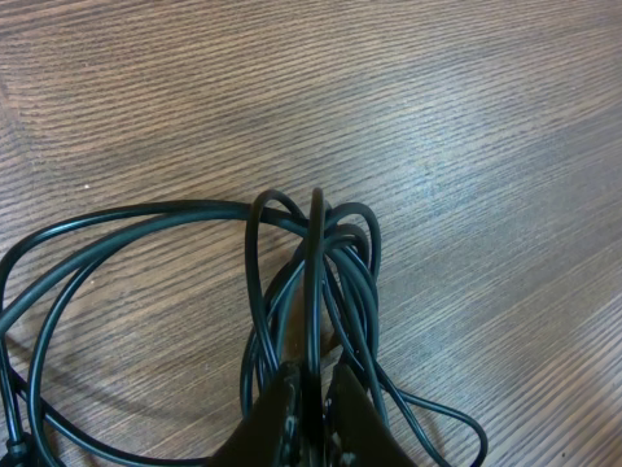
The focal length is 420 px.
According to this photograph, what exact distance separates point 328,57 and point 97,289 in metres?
0.131

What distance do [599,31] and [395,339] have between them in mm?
236

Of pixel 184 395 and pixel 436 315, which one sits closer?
pixel 184 395

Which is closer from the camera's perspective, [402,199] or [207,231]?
[207,231]

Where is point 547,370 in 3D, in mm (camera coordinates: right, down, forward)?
(140, 81, 243)

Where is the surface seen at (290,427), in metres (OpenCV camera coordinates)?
(-0.003, 0.034, 0.073)

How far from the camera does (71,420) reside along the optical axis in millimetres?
144

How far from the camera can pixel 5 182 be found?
0.447 ft

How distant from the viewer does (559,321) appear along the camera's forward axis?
246 mm

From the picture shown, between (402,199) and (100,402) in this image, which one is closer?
(100,402)

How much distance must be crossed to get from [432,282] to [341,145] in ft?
0.265

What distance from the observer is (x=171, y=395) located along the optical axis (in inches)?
6.20

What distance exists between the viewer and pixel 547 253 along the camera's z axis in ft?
0.791

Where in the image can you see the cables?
(318,287)

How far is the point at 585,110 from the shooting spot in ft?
0.834

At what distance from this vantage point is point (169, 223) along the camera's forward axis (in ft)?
0.495

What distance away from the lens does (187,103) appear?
0.159 meters

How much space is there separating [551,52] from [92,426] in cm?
29.3
